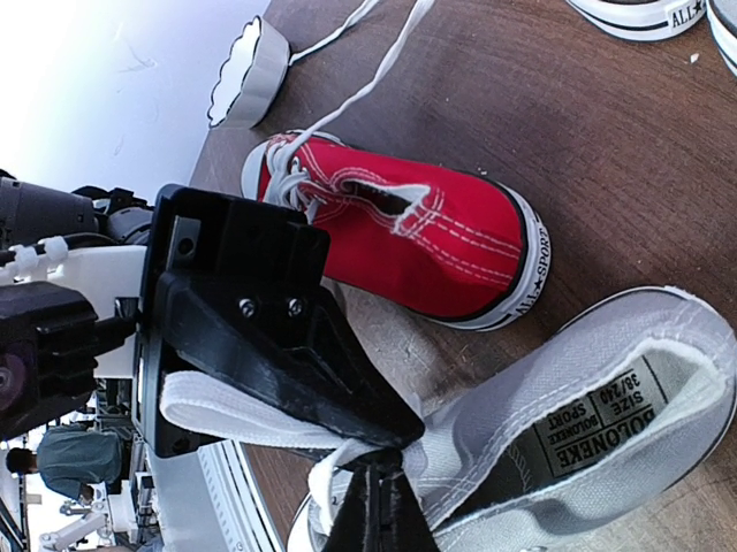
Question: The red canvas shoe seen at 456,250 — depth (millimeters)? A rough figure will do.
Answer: 111 millimetres

